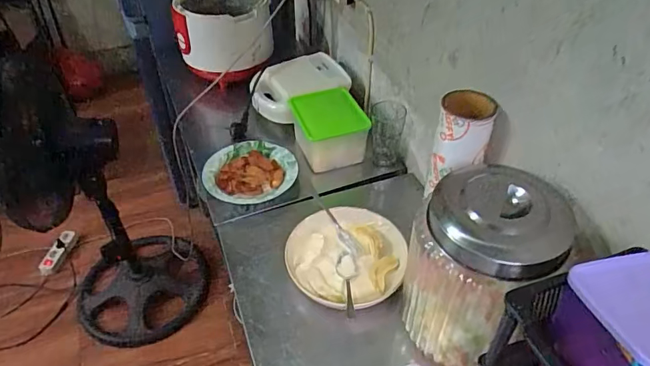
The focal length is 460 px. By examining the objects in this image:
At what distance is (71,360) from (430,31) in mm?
1500

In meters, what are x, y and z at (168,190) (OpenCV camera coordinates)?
(-0.690, 0.034, 2.020)

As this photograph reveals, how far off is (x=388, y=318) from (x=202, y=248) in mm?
1205

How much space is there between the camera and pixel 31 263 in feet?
5.871

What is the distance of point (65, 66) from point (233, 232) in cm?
173.5

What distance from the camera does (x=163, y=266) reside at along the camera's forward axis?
5.734 feet

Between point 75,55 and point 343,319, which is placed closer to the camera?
point 343,319

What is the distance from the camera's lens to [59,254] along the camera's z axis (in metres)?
1.776

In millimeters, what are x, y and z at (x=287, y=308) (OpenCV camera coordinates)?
(-69, 232, 848)

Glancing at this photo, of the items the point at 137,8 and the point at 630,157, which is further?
the point at 137,8

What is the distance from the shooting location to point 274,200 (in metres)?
0.995

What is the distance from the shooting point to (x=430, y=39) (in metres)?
0.882

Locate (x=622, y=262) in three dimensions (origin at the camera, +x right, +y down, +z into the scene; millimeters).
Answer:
(312, 83, 480)

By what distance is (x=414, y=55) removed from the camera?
0.949 meters

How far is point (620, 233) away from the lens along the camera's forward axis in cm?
55.3

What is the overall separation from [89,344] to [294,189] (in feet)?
3.467

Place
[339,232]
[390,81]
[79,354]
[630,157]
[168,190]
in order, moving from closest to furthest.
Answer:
[630,157] < [339,232] < [390,81] < [79,354] < [168,190]

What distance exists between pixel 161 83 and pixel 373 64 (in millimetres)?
906

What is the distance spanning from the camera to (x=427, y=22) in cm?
86.0

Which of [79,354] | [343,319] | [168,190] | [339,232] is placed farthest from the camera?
[168,190]

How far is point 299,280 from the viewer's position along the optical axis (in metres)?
0.825

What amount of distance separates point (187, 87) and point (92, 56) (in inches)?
35.48

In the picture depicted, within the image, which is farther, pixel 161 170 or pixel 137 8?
pixel 161 170
